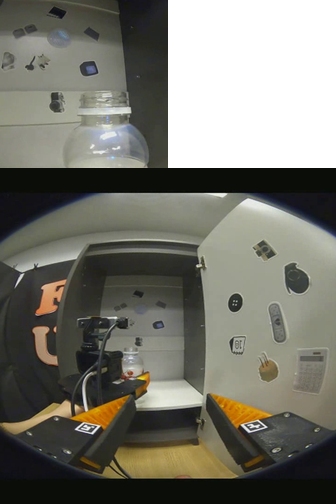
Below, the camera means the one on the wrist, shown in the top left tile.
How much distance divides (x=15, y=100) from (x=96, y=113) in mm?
236

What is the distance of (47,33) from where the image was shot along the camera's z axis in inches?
14.32

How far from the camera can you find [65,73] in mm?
352

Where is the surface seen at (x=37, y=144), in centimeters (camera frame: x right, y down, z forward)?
(-9.6, 13.2, 28.5)

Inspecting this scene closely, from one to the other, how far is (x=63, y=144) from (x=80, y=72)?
0.605ft

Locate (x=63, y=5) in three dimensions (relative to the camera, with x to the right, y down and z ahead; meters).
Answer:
(-0.066, -0.251, 0.400)

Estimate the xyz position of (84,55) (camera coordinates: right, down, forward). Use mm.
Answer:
(-1, -78, 381)

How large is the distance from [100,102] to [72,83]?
0.25 m

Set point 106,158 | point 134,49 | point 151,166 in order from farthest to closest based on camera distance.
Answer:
point 134,49, point 151,166, point 106,158

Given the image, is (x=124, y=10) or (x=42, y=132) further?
(x=124, y=10)

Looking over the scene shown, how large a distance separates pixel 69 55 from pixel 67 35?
6.4 centimetres

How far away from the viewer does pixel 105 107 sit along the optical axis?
10.5cm

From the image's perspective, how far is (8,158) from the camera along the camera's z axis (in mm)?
261

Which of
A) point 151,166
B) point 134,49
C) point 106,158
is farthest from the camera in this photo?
point 134,49

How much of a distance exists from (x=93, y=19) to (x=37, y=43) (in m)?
0.18

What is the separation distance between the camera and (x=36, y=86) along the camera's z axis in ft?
1.05

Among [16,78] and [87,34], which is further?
[87,34]

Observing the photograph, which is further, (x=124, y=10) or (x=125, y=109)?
(x=124, y=10)

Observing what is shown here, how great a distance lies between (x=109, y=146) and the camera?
0.09 meters

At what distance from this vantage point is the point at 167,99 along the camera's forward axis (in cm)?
27.2

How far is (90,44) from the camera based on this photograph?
395 millimetres

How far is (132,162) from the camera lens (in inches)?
3.50

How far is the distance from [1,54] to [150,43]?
1.089 ft
